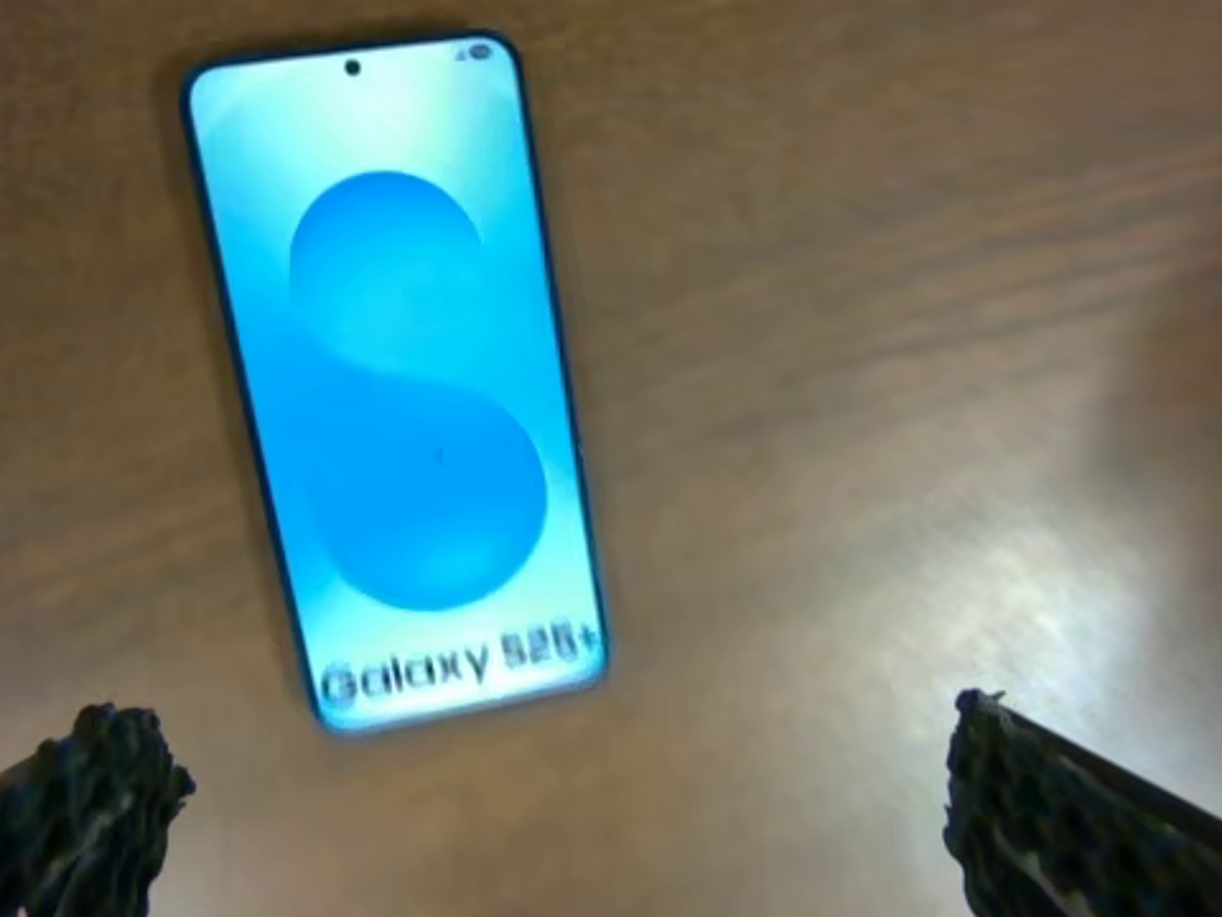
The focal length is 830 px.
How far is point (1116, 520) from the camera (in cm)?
24.2
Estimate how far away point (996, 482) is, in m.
0.233
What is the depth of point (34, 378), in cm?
18.6
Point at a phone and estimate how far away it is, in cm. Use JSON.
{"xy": [365, 161], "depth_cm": 18.4}
